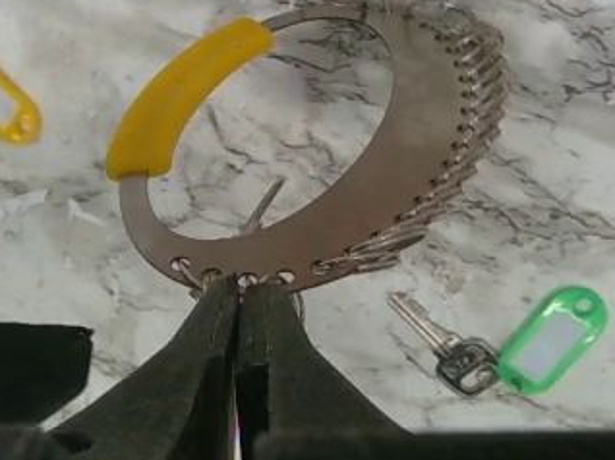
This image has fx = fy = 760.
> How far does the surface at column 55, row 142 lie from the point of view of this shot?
31.1 centimetres
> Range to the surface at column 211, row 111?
28.8 centimetres
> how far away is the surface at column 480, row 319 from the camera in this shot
29.1 centimetres
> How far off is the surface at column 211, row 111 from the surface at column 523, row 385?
15.8 centimetres
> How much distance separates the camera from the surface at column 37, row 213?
32.6 centimetres
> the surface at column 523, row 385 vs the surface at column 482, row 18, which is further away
the surface at column 523, row 385
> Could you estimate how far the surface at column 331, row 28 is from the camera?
26.5 centimetres
